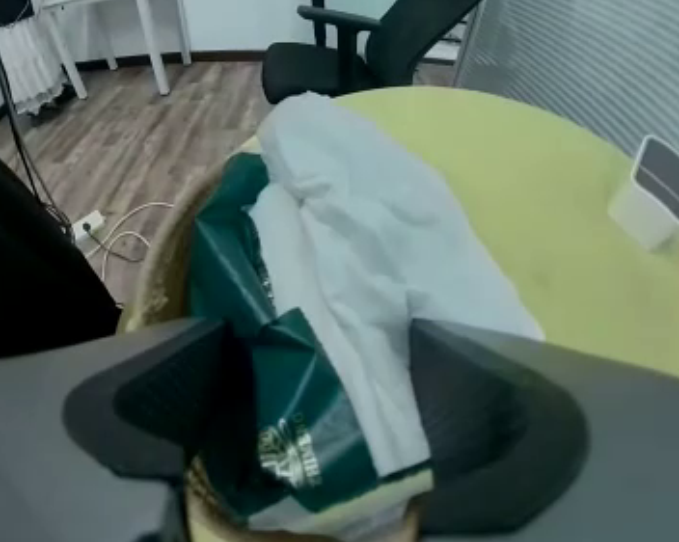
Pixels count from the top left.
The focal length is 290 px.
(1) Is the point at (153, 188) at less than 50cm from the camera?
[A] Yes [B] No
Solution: B
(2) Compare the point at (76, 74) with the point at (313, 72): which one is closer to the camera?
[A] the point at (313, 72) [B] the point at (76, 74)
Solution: A
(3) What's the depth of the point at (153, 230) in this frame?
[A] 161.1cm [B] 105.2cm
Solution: B
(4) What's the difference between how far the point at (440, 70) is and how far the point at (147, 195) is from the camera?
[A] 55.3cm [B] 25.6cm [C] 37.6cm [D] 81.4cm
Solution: D
